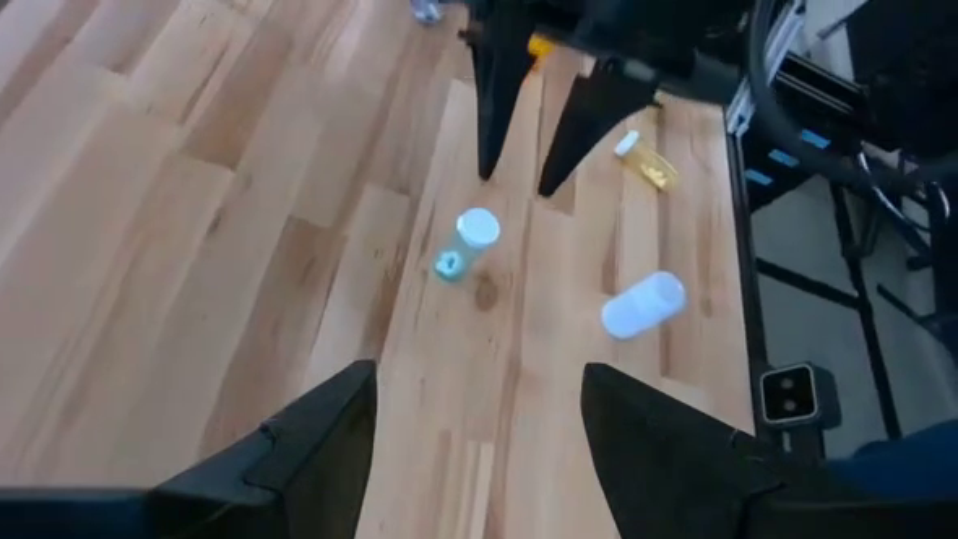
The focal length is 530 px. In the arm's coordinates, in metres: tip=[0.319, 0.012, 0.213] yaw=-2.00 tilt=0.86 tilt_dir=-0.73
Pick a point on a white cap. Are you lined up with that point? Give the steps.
White cap: pixel (476, 224)
Going straight down, the gripper lands at: (330, 497)
Error right in the picture ~ 0.070 m
Error up in the picture ~ 0.163 m
Picture right, in the arm's axes = (cos(yaw), sin(yaw)) = (cos(-2.00), sin(-2.00)) = (-0.416, -0.909)
Picture up, in the arm's axes = (-sin(yaw), cos(yaw)) = (0.909, -0.416)
Move = error right * picture right + error up * picture up = 0.070 * (-0.416, -0.909) + 0.163 * (0.909, -0.416) = (0.119, -0.131) m
Goal = tip + move = (0.319, 0.012) + (0.119, -0.131) = (0.438, -0.119) m
Length of the move = sqrt(0.119**2 + (-0.131)**2) = 0.177 m
Lined up (within 0.02 m)? 0.177 >= 0.02, so no
